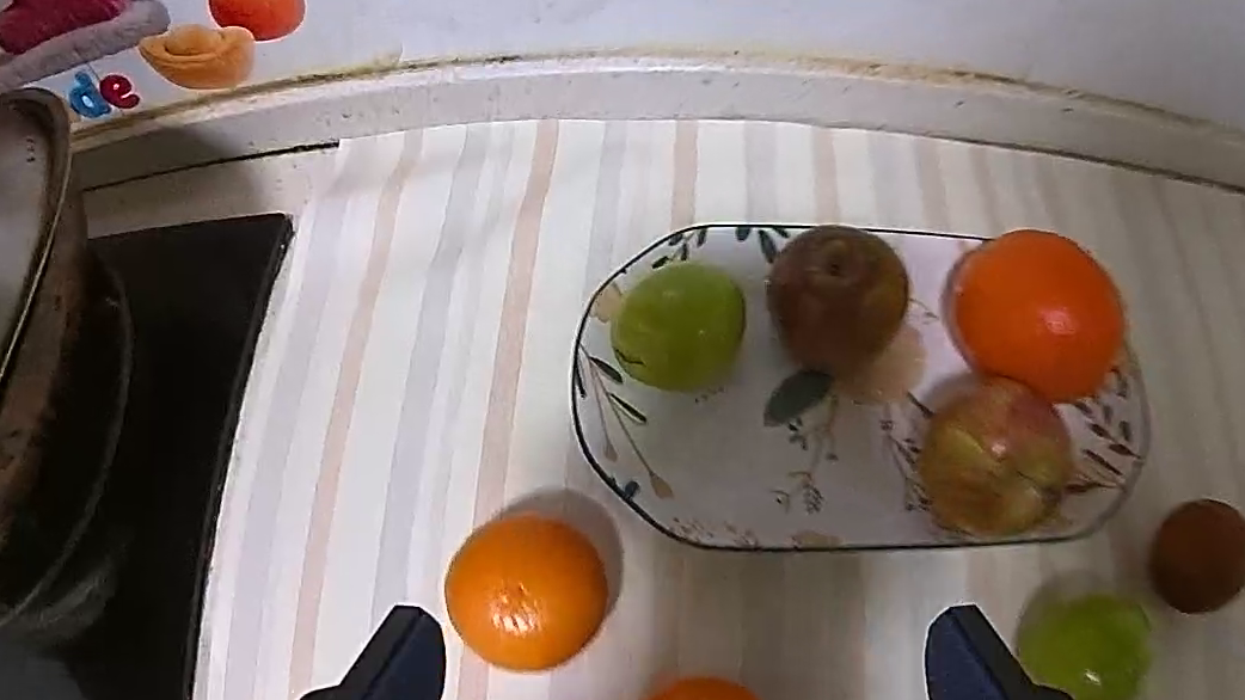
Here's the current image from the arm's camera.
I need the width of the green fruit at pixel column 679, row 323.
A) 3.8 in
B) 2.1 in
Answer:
B) 2.1 in
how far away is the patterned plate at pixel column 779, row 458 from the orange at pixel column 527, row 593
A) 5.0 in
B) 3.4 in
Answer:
A) 5.0 in
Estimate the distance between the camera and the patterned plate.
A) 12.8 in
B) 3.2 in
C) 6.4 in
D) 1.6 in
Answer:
A) 12.8 in
